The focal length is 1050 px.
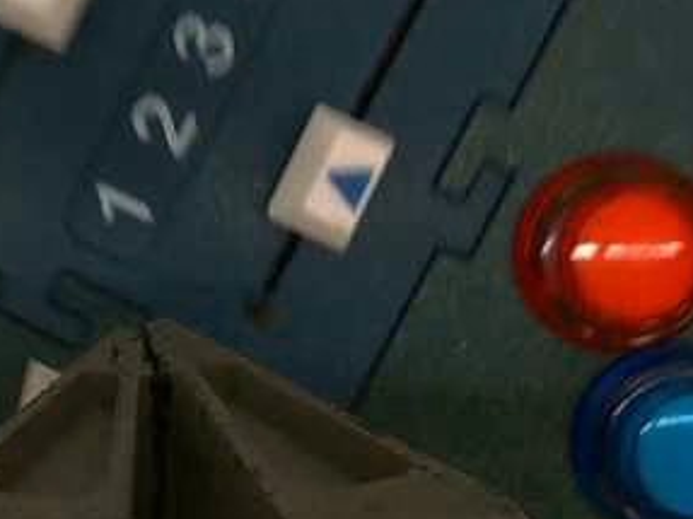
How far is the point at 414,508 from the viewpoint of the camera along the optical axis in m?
0.088

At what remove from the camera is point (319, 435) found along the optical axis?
102mm

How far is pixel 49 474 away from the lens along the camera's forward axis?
0.296 feet

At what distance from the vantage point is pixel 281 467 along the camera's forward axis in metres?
0.095

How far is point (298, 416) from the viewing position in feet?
0.351

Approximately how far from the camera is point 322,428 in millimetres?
103
